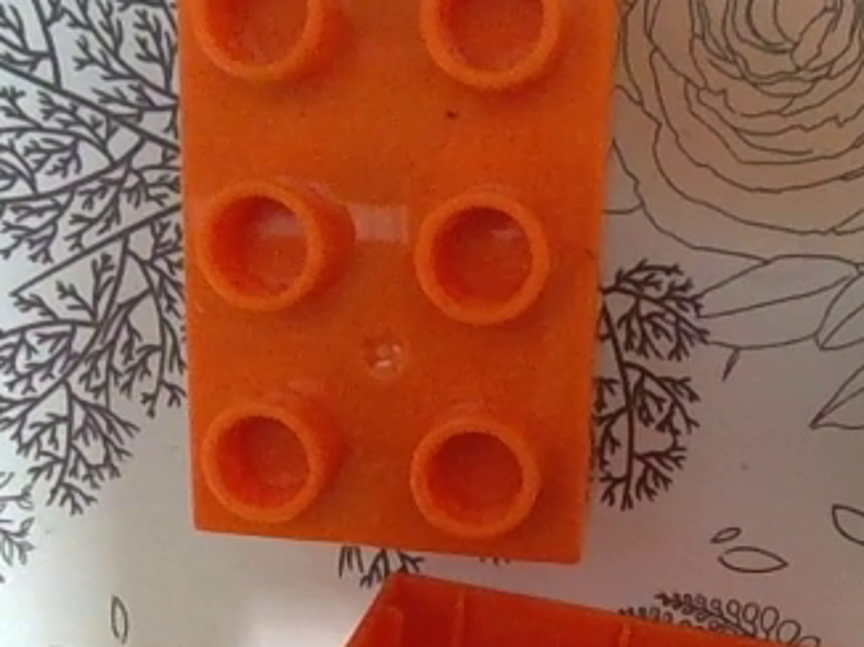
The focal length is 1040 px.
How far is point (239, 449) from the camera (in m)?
0.081
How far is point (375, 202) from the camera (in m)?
0.075
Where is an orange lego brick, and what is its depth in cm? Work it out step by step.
Pixel: (396, 70)
Opposite edges: (186, 228), (597, 235)
Size in pixels = √((597 − 186)² + (235 − 228)²) = 411 px
Physical size ≈ 3.0 cm
Depth = focal length × physical size ÷ size in pixels = 1040 × 3.0 ÷ 411 = 7.6 cm
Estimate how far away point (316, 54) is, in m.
0.072
